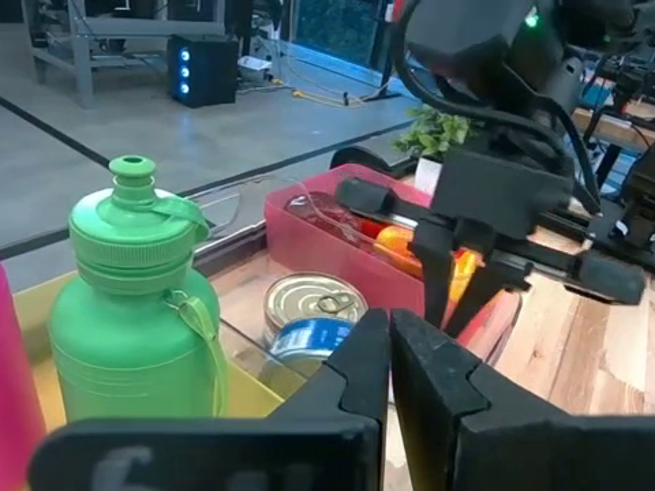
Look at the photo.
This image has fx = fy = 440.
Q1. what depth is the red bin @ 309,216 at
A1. 1.5ft

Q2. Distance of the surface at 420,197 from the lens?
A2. 1.8ft

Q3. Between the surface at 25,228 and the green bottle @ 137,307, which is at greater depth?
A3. The surface at 25,228

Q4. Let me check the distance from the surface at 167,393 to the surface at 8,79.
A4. 13.9ft

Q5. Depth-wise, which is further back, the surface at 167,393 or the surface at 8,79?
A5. The surface at 8,79

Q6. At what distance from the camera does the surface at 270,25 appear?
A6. 17.2ft

